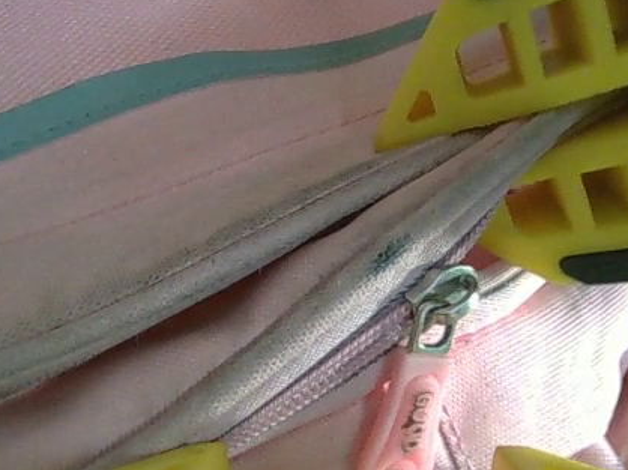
(1) Say whether the spot at <150, 155> is located less than 30 centimeters from the camera that shot this.
Solution: yep
(2) What's the camera depth reading for the spot at <422, 60> in cm? Number only.
Solution: 10.1
(3) Assess if the spot at <125, 153> is at a larger distance from the camera than the spot at <199, 343>.
Solution: yep
